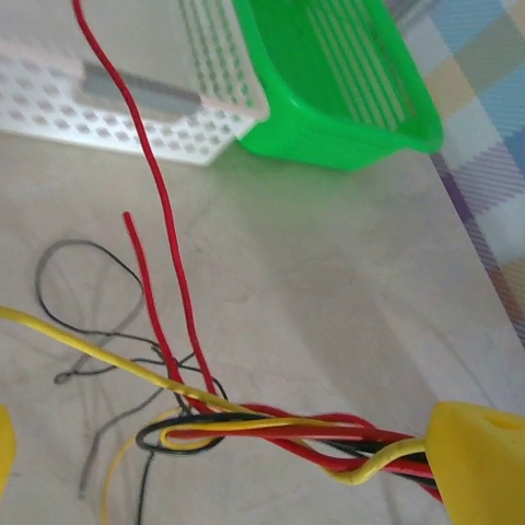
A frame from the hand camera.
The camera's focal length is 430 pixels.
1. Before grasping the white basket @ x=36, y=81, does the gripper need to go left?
Yes.
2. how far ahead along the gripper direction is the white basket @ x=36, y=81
8.0 inches.
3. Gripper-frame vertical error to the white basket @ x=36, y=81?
2.3 inches up.
